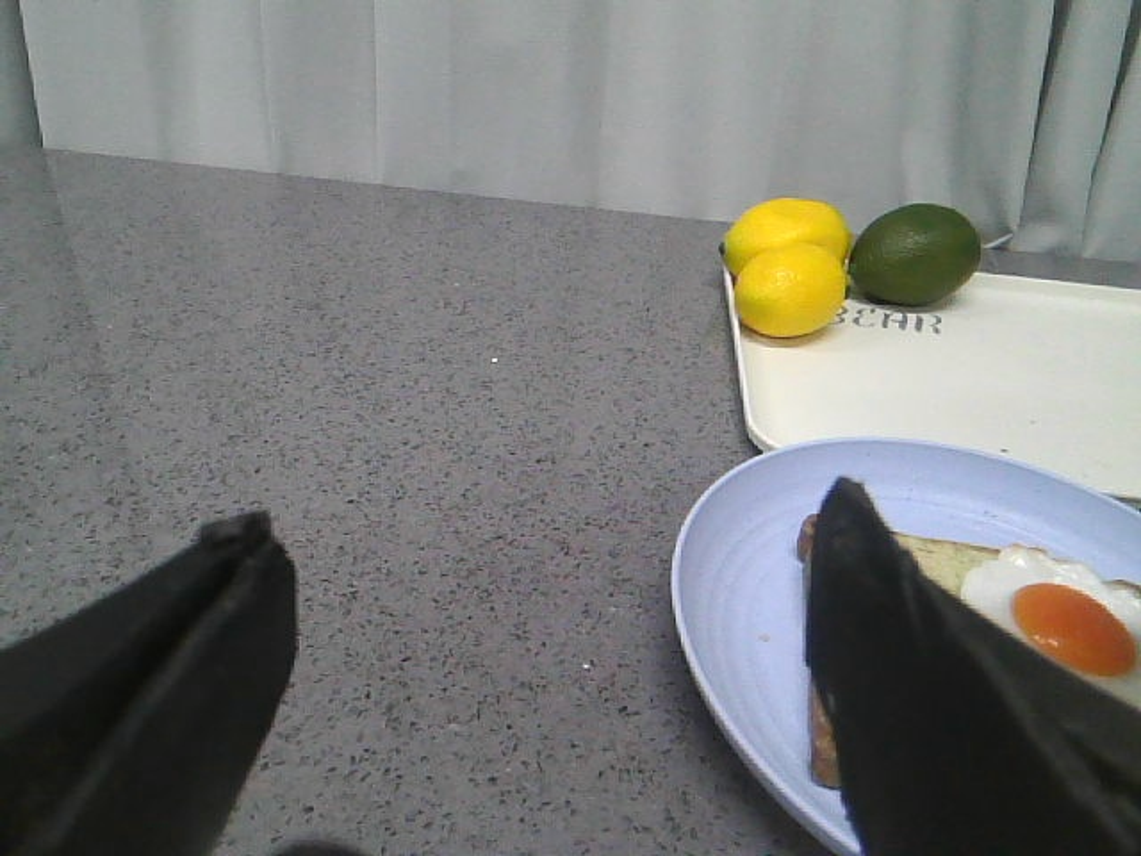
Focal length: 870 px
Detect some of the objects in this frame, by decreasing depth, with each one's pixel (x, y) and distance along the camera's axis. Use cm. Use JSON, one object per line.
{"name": "yellow lemon", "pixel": [772, 223], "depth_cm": 56.6}
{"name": "white cutting board", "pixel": [1043, 373], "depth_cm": 52.7}
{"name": "yellow lemon", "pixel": [794, 289], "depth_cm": 51.4}
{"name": "light blue plate", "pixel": [738, 600], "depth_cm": 33.9}
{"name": "toast slice", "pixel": [947, 562], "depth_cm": 33.8}
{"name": "fried egg", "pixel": [1063, 610], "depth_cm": 30.0}

